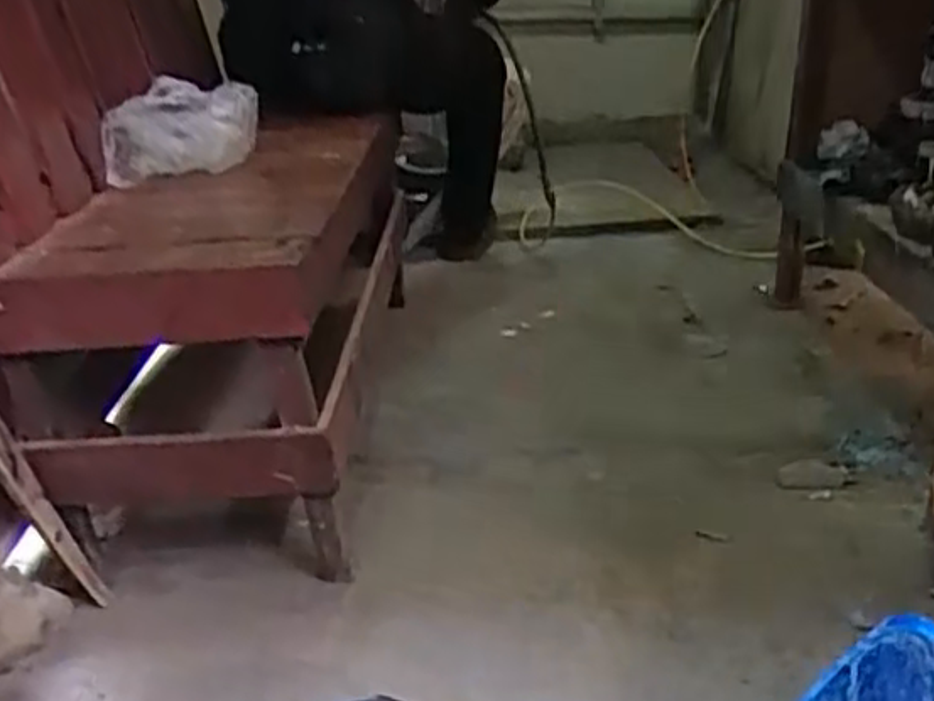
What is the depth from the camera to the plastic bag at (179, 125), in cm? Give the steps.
Edge pixels: (100, 139), (259, 113)
Actual size across the line of sight ~ 21.3 cm
Size in pixels = sqrt((259 - 100)**2 + (139 - 113)**2) = 161 px
Focal length ~ 1020 px
Distance = focal length * actual size / size in pixels = 1020 * 21.3 / 161 = 134.9 cm
